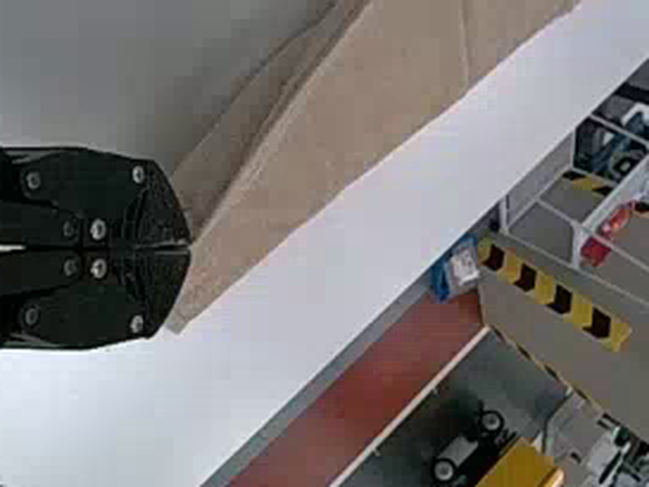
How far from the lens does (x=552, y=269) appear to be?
229.4 centimetres

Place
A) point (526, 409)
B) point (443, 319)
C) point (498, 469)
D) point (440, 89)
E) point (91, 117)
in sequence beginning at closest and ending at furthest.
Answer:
1. point (91, 117)
2. point (440, 89)
3. point (443, 319)
4. point (498, 469)
5. point (526, 409)

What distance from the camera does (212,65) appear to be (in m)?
0.41

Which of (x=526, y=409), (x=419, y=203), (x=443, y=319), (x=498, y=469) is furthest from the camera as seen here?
(x=526, y=409)

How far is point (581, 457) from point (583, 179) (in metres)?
5.18

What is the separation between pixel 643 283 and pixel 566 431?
4720mm

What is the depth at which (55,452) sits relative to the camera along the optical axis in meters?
0.47

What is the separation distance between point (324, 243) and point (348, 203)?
51 mm

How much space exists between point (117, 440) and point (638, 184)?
231.6 centimetres

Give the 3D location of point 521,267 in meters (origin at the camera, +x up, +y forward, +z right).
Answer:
(-0.112, 2.373, 0.932)

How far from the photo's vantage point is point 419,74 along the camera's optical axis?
0.48 m

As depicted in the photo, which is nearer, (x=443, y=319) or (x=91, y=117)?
(x=91, y=117)

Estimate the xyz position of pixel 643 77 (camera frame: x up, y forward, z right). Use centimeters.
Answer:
(93.6, 275.7, 178.7)

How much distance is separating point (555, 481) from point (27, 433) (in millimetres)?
3990

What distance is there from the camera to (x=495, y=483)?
3651 mm

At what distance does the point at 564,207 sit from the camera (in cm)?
247.7

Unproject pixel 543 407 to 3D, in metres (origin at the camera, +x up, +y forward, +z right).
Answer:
(-1.774, 5.393, 2.363)

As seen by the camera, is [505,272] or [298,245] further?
[505,272]

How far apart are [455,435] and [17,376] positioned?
4.02 meters

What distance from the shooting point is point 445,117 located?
1.924 feet

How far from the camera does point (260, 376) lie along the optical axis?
597 millimetres

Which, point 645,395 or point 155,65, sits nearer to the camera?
point 155,65

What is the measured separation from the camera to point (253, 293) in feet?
1.73
